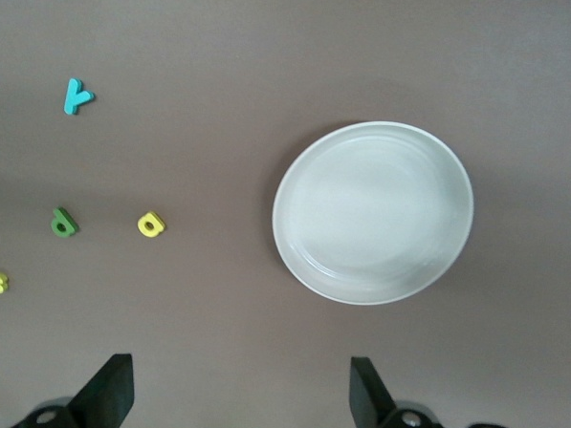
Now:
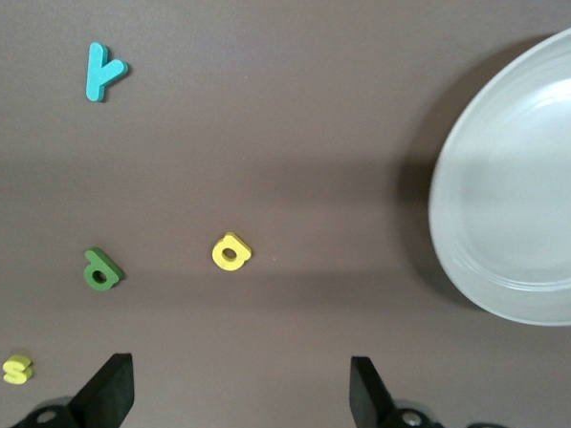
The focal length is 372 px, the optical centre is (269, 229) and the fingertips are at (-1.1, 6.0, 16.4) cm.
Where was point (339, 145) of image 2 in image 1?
[226, 166]
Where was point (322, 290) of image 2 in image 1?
[209, 258]
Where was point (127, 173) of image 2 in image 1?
[87, 162]
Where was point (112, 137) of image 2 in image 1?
[79, 138]
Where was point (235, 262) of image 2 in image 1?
[152, 232]
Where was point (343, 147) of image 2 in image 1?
[229, 168]
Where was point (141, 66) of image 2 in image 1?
[103, 96]
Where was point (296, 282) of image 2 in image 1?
[192, 250]
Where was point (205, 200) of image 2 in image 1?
[137, 188]
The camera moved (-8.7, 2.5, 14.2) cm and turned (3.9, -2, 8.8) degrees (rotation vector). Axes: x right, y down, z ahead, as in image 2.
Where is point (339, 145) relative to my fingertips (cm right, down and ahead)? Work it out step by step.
Match in image 1: (226, 166)
Lens distortion: small
Corrected for the turn = (226, 166) rotated by (-3.9, 2, -8.8) degrees = (232, 198)
Disparity in x = 232 − 339 = -107 px
Pixels from centre = 232 − 269 = -37 px
Depth = (focal length × move right − pixels from centre × move ahead) / disparity = (372 × (-8.7) − (-37) × 14.2) / (-107) = (-3236.4 − (-525.4)) / (-107) = -2711 / (-107) = 25.3 cm
Right of the camera = (x − centre x) × depth / focal length = (339 − 269) × 25.3 / 372 = 4.8 cm
Down from the camera = (y − centre y) × depth / focal length = (145 − 229) × 25.3 / 372 = -5.7 cm
From the fingertips = (right, down, depth) − fingertips = (4.8, -5.7, 25.3) − (-1.1, 6.0, 16.4) = (5.9, -11.7, 8.9) cm
Between the fingers? no
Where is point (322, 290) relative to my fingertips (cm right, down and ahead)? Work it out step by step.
Match in image 1: (209, 258)
Lens distortion: small
Corrected for the turn = (209, 258) rotated by (-3.9, 2, -8.8) degrees = (229, 291)
Disparity in x = 229 − 322 = -93 px
Pixels from centre = 229 − 269 = -40 px
Depth = (focal length × move right − pixels from centre × move ahead) / disparity = (372 × (-8.7) − (-40) × 14.2) / (-93) = (-3236.4 − (-568)) / (-93) = -2668.4 / (-93) = 28.7 cm
Right of the camera = (x − centre x) × depth / focal length = (322 − 269) × 28.7 / 372 = 4.1 cm
Down from the camera = (y − centre y) × depth / focal length = (290 − 229) × 28.7 / 372 = 4.7 cm
From the fingertips = (right, down, depth) − fingertips = (4.1, 4.7, 28.7) − (-1.1, 6.0, 16.4) = (5.2, -1.3, 12.3) cm
Between the fingers? no
